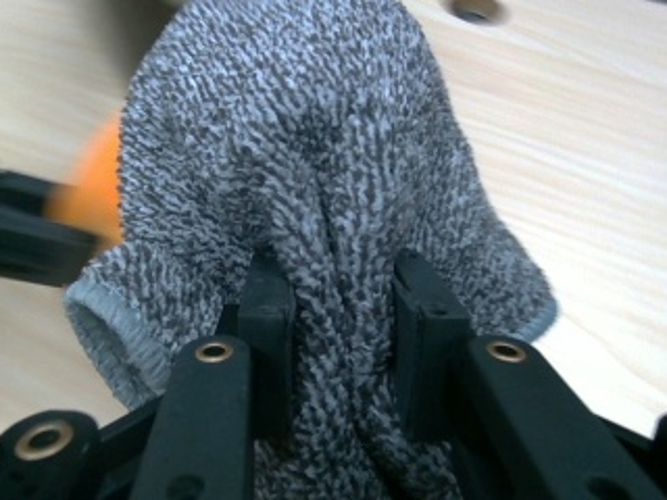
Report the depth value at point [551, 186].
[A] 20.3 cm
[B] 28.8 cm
[B]
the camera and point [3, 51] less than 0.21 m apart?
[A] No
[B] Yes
[A]
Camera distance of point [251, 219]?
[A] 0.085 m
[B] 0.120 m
[A]
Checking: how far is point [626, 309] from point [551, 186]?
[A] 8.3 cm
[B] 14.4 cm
[A]
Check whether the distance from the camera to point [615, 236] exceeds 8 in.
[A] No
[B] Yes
[B]
